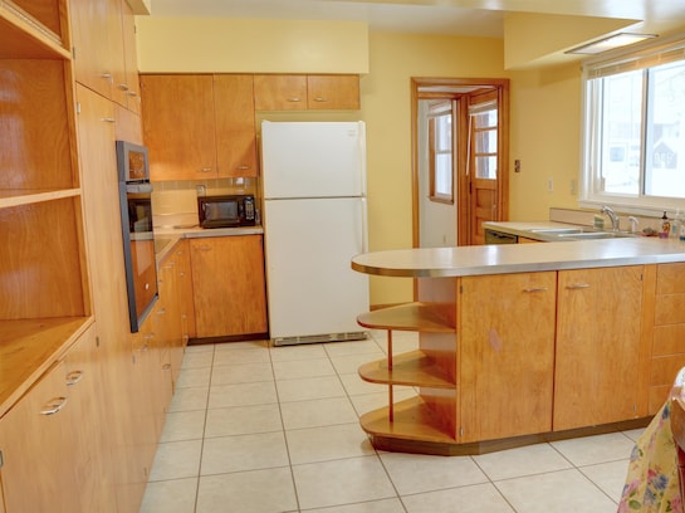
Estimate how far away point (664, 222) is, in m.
3.674
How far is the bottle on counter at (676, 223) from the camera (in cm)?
358.6
